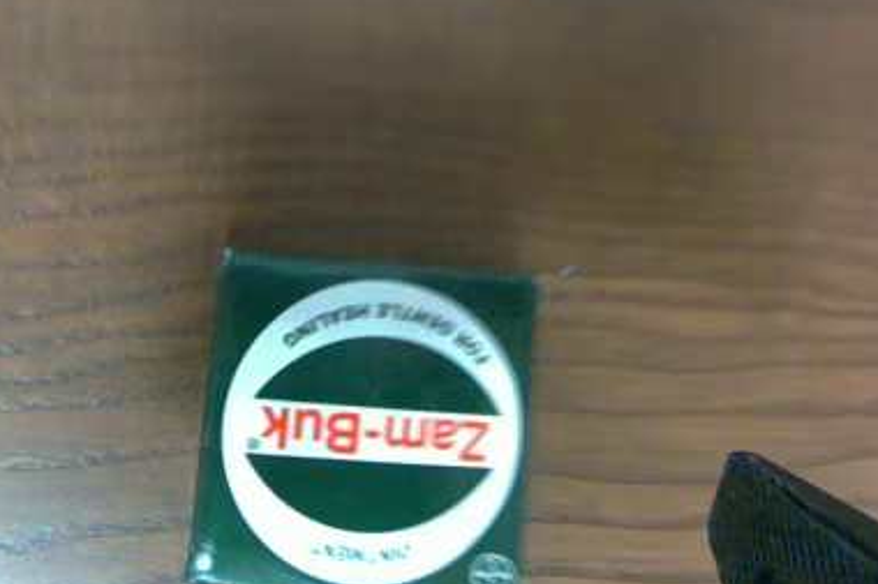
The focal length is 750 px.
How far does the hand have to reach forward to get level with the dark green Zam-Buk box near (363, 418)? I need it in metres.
About 0.040 metres.
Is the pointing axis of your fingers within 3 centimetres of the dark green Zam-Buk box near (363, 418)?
Yes
